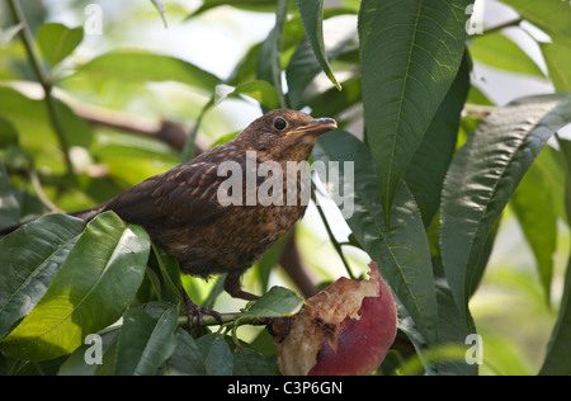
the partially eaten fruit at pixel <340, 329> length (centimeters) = 6.5
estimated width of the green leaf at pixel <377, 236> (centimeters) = 3.4
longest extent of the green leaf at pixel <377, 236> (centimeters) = 12.2
